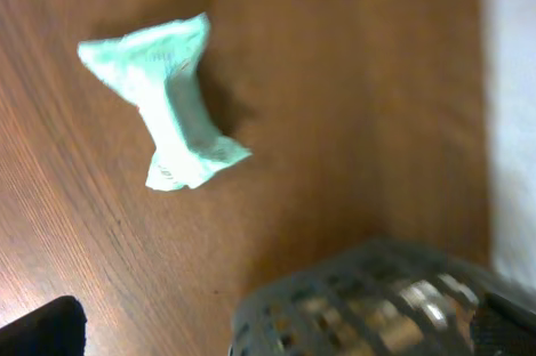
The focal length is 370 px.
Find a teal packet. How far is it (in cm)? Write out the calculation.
Location: (143, 63)
Opposite edges: (140, 29), (190, 187)
Size in pixels = sqrt((190 - 140)**2 + (187 - 29)**2) = 166 px
True size ~ 11.2 cm
Distance from the camera = focal length * true size / size in pixels = 370 * 11.2 / 166 = 25.0 cm
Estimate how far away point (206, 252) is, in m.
0.335
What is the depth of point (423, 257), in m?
0.342
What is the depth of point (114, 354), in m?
0.330
